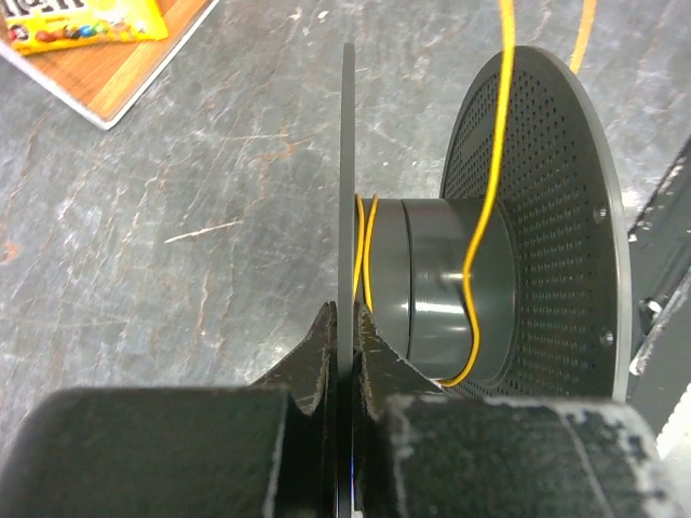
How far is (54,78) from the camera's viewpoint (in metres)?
0.367

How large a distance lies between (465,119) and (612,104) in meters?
0.281

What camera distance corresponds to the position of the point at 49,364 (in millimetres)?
356

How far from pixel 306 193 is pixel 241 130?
0.274ft

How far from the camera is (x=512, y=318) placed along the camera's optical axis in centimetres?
15.8

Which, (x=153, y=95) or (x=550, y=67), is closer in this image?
(x=550, y=67)

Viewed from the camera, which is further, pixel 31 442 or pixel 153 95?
pixel 153 95

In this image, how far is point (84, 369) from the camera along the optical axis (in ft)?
1.172

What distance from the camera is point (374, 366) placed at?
0.090 metres

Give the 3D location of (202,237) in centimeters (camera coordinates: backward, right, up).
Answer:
(-37.2, -13.2, 1.9)

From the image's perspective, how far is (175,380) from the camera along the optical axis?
0.359m

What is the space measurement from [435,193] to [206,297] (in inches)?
8.78

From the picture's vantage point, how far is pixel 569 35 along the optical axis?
406 millimetres

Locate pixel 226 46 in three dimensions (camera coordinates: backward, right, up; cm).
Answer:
(-39.0, -11.7, 19.8)

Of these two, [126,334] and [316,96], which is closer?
[126,334]

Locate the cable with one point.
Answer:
[473,247]

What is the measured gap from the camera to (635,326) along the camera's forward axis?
37.8 centimetres
